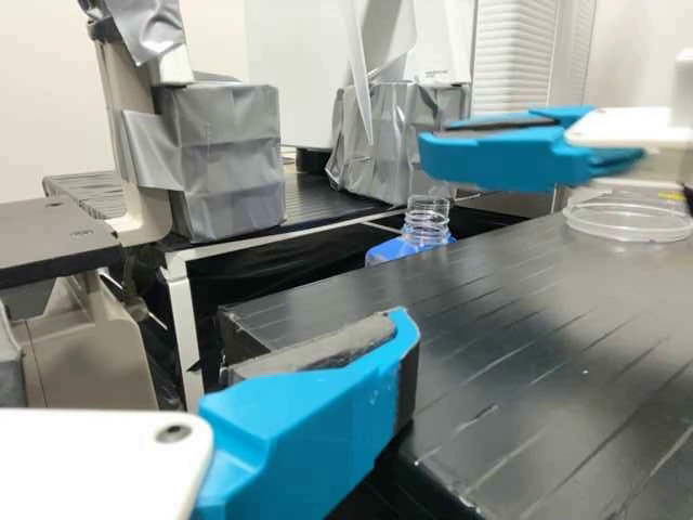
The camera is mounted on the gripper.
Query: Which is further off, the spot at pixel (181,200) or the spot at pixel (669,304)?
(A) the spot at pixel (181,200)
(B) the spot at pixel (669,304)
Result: A
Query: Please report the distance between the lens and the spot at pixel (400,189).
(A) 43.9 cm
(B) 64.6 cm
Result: A
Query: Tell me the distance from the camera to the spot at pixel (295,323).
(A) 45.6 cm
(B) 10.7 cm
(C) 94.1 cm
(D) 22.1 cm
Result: D
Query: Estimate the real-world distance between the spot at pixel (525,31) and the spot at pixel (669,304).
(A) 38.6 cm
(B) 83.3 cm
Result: A
